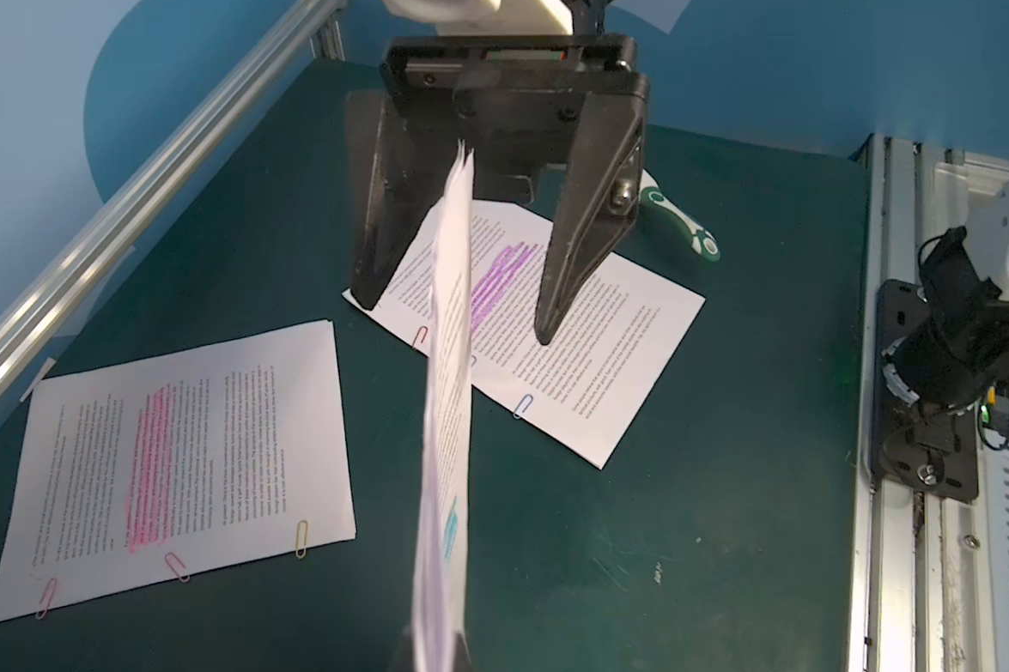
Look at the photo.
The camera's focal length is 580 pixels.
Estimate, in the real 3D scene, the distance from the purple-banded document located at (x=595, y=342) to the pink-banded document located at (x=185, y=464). 388 millimeters
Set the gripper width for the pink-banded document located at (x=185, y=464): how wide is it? 207 millimeters
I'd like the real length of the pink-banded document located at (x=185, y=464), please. 291 millimeters
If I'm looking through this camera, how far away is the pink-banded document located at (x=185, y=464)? 507 millimeters
